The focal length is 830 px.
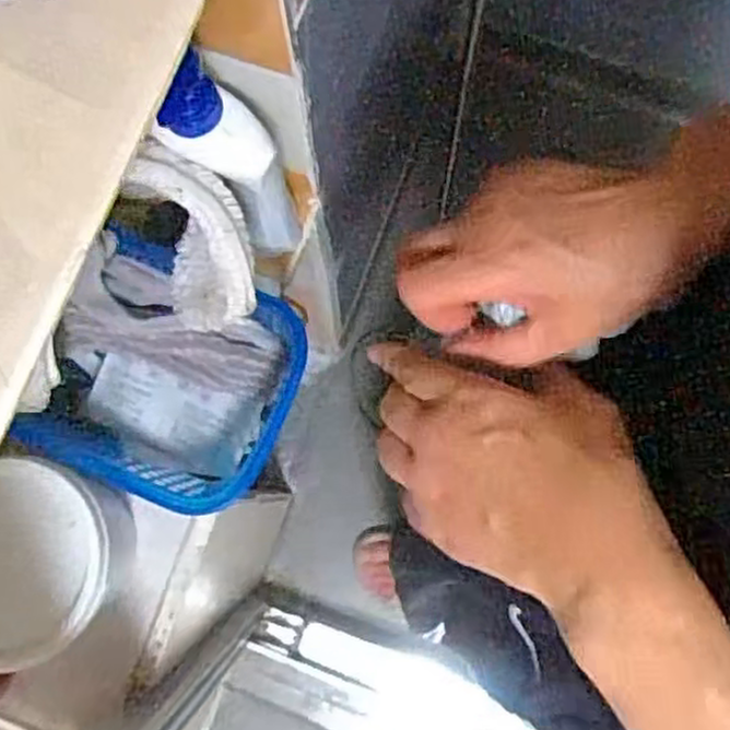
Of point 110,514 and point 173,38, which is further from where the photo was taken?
point 110,514

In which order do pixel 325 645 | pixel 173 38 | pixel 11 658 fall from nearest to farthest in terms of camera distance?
pixel 173 38 → pixel 11 658 → pixel 325 645

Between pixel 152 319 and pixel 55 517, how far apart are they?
0.145 meters

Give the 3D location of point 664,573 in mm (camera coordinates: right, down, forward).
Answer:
(111, 76, 315)

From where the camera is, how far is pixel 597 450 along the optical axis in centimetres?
34.7

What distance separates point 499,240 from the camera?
0.359 metres

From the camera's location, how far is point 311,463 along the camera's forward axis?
1337 mm

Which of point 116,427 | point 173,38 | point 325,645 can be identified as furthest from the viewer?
point 325,645

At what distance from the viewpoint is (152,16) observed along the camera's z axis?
0.849 feet

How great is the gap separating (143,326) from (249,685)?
85.5 centimetres

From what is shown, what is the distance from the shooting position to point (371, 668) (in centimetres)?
123.2

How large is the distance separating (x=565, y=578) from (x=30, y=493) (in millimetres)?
347

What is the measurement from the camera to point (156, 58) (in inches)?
10.07

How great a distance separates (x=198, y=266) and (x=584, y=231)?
0.861 feet

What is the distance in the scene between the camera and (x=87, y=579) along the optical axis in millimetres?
525

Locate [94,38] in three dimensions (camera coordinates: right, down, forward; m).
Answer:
(-0.088, -0.106, 0.258)

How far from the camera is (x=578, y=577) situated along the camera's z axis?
0.322 metres

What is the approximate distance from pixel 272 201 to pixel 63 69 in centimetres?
28.8

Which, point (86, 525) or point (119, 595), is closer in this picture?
point (86, 525)

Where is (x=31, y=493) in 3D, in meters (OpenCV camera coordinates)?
(-0.209, 0.079, 0.521)

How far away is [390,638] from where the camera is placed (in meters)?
1.237

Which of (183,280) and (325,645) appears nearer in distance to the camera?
(183,280)
